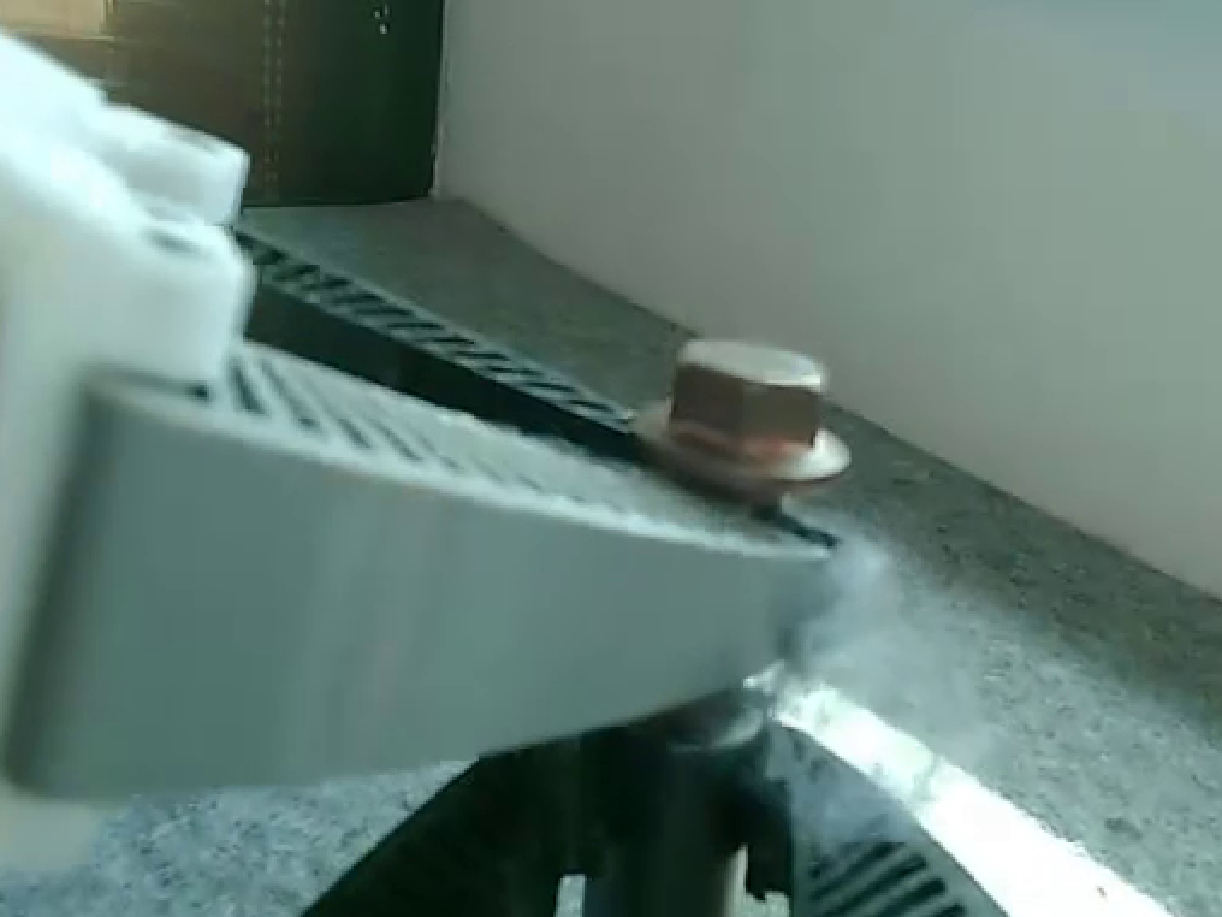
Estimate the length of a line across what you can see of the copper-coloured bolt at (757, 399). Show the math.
Physical size ≈ 1.4 cm
Endpoints: (723, 490), (776, 350)
Apparent size = sqrt((776 - 723)^2 + (490 - 350)^2) = 150 px
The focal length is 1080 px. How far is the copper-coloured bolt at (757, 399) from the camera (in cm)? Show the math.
Depth = focal length * physical size / apparent size = 1080 * 1.4 / 150 = 10.1 cm
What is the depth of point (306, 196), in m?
0.716
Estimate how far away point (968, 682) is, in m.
0.380
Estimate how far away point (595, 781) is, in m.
0.110
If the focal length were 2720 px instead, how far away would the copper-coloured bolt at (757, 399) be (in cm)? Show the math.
Depth = focal length * physical size / apparent size = 2720 * 1.4 / 150 = 25.4 cm
